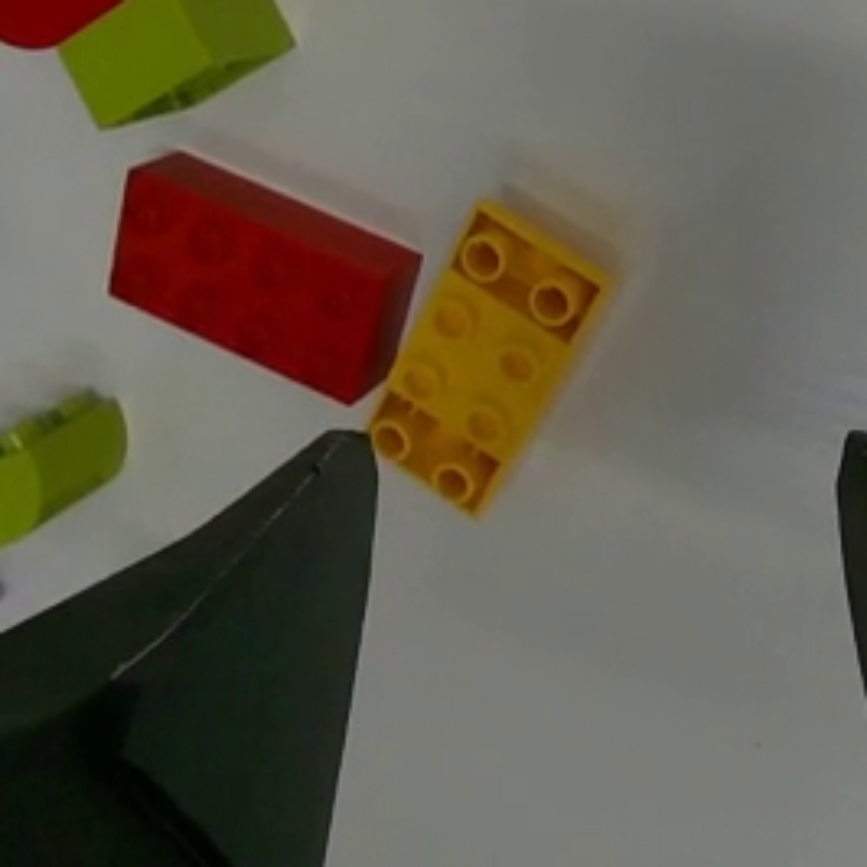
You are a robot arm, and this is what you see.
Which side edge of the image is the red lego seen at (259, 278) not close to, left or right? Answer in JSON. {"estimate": "right"}
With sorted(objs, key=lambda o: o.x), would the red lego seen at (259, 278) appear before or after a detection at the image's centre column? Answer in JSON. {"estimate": "before"}
